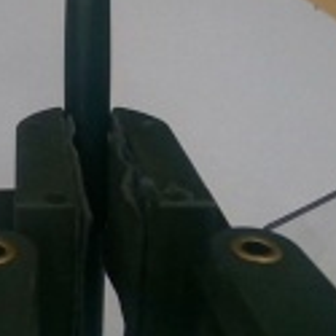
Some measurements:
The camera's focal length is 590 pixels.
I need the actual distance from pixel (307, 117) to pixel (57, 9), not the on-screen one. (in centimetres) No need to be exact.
Roughly 18 centimetres in a straight line.
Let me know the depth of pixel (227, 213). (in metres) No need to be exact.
Roughly 0.32 metres.
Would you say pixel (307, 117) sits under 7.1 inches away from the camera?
No.
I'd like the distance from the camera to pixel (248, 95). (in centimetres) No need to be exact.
I'd estimate 38 centimetres.
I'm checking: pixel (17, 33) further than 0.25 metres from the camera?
Yes.
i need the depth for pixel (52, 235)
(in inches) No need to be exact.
It's 3 inches away.
